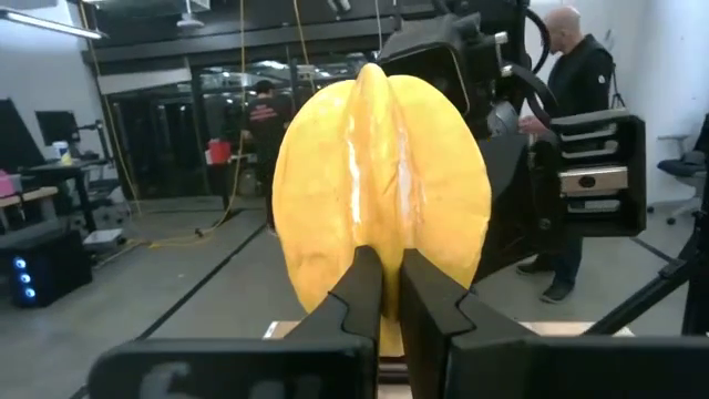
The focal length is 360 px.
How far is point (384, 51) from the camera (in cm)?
19.0
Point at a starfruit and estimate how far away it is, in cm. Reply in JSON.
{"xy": [382, 184], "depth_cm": 10.3}
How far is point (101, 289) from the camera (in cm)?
290.2
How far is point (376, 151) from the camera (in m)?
0.106
